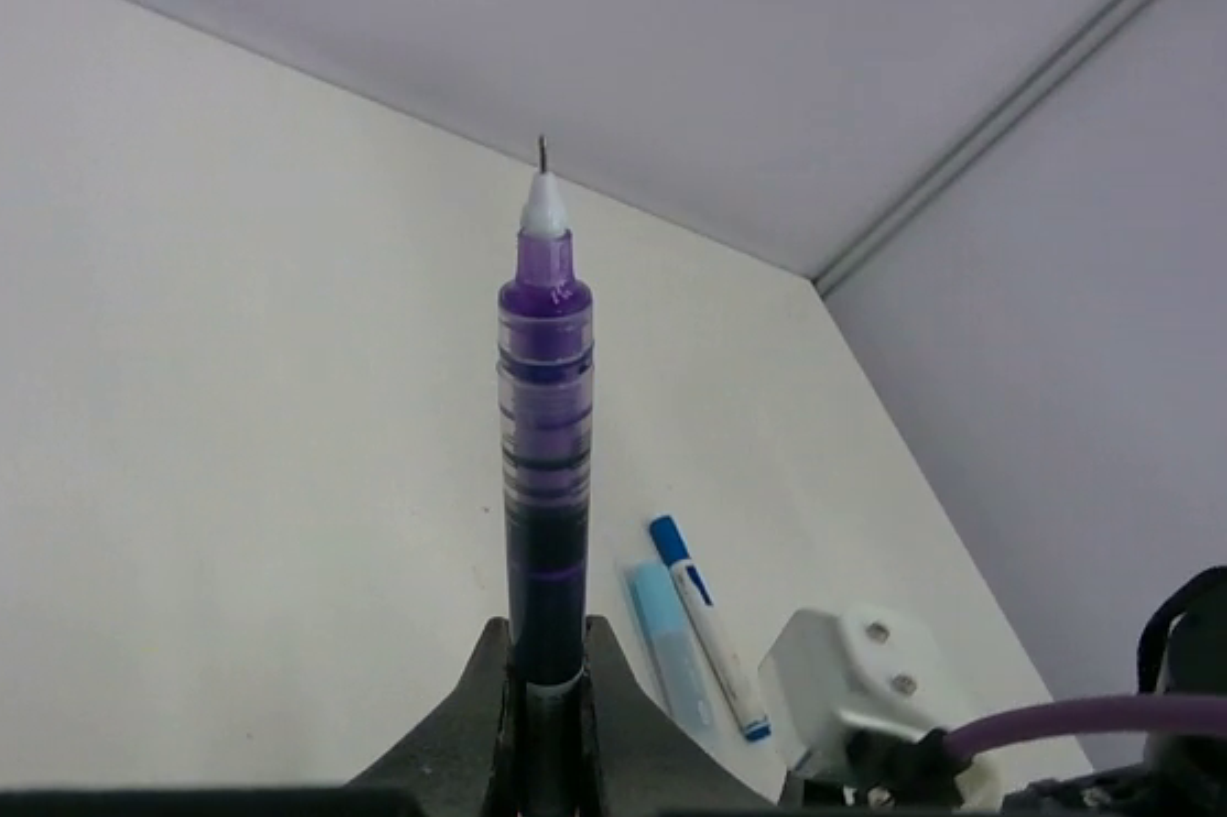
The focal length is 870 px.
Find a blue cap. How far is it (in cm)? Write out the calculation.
Position in the image: (661, 613)
Edges: (644, 562), (668, 633)
Size in pixels = √((668 − 644)² + (633 − 562)²) = 75 px
Real size ≈ 4.4 cm
Depth = focal length × real size / size in pixels = 870 × 4.4 / 75 = 51.0 cm
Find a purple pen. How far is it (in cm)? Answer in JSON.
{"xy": [543, 304], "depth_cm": 8.2}
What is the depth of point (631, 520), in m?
0.53
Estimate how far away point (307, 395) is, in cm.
43.2
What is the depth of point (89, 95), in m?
0.46
